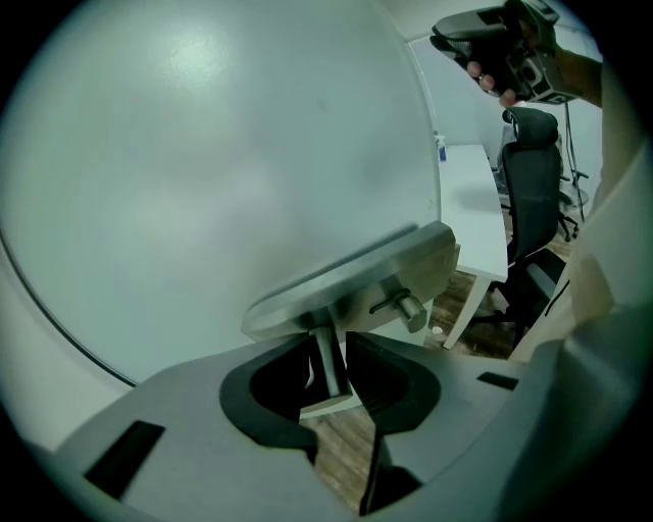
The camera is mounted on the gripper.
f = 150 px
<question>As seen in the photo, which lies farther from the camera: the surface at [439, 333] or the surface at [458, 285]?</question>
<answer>the surface at [458, 285]</answer>
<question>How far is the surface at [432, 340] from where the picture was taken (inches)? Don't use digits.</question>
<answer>thirty inches</answer>
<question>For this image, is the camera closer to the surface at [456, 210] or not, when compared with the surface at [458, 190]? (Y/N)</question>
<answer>Y</answer>
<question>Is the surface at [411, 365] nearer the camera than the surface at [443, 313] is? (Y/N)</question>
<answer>Y</answer>
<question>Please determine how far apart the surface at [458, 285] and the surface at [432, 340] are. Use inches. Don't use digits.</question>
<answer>nineteen inches</answer>
